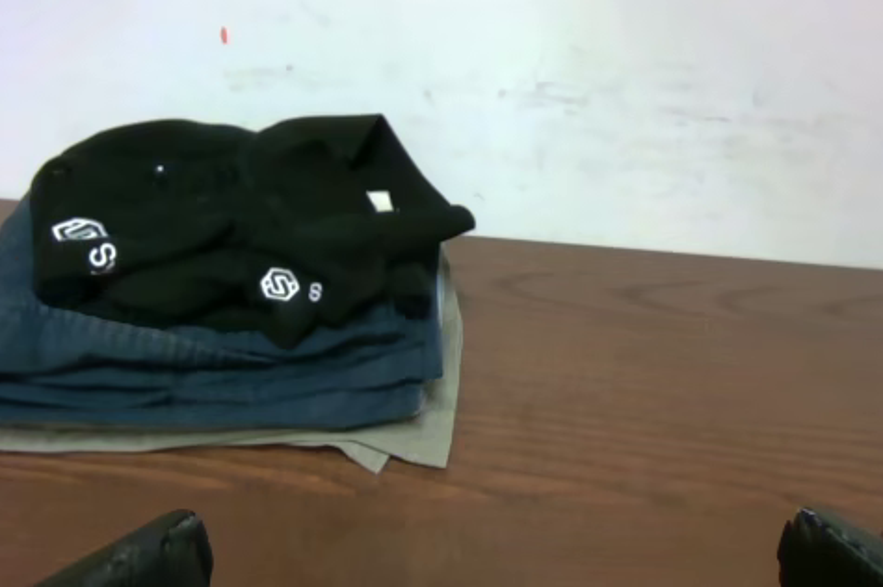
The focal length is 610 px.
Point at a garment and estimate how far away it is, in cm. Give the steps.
Location: (231, 240)
Edges: (35, 239), (471, 227)
Size in the image = sqrt((471 - 35)^2 + (239 - 227)^2) = 436 px
Physical size: about 23.5 cm
Depth = focal length * physical size / size in the image = 610 * 23.5 / 436 = 32.9 cm
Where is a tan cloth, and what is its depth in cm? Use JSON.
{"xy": [417, 439], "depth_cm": 34.3}
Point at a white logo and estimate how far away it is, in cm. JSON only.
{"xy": [281, 286], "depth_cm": 31.1}
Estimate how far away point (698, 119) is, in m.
0.562
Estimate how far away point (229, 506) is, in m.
0.300
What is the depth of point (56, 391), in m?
0.293
